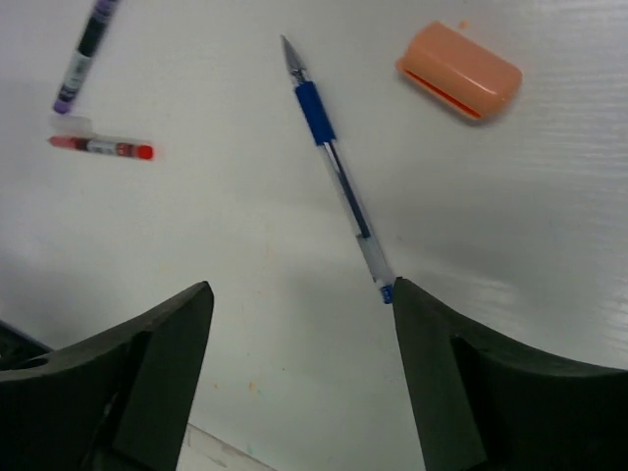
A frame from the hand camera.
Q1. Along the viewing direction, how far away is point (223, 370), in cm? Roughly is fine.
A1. 28 cm, roughly.

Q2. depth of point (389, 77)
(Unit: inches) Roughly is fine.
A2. Roughly 7 in from the viewpoint.

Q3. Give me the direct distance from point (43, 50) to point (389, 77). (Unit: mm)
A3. Around 270 mm.

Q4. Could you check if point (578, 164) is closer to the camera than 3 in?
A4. No.

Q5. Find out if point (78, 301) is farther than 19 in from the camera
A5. No.

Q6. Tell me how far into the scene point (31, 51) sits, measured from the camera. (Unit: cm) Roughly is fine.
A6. Looks like 29 cm.

